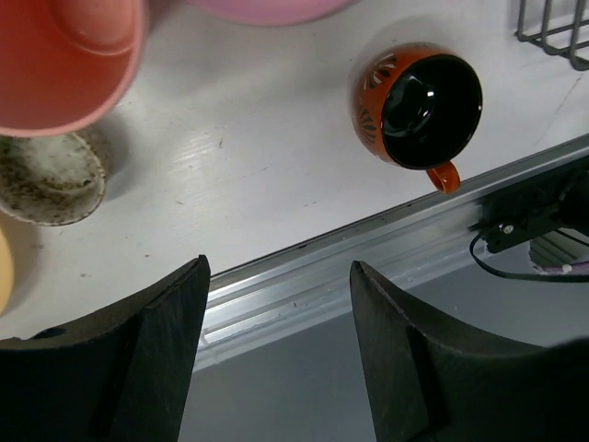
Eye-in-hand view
Q1. When the red-brown mug is dragged toward the photo's centre, which side of it trails, right or left?
(A) right
(B) left
A1. A

Q2. Suppose the planner flips the frame vertically. Which side, left or right, holds the dish rack at x=538, y=39?
(A) right
(B) left
A2. A

